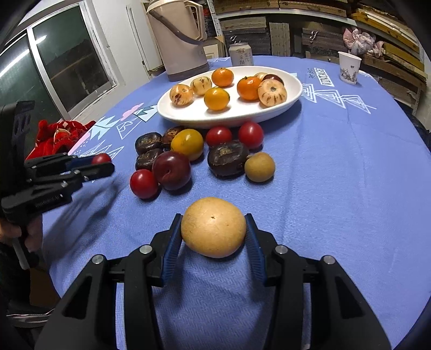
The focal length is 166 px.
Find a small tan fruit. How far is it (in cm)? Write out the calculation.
Position in the image: (259, 167)
Opposite edges: (244, 172), (275, 163)
Apparent size = sqrt((275 - 244)^2 + (172 - 163)^2) = 32 px
True size: about 3.0 cm
Depth = focal length * true size / apparent size = 166 * 3.0 / 32 = 15.6 cm
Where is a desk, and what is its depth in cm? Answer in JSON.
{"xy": [337, 188], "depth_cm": 12.9}
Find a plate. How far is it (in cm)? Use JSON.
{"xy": [269, 114], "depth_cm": 18.4}
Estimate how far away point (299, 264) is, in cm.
6.2
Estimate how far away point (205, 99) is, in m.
0.23
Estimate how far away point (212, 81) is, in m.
0.31
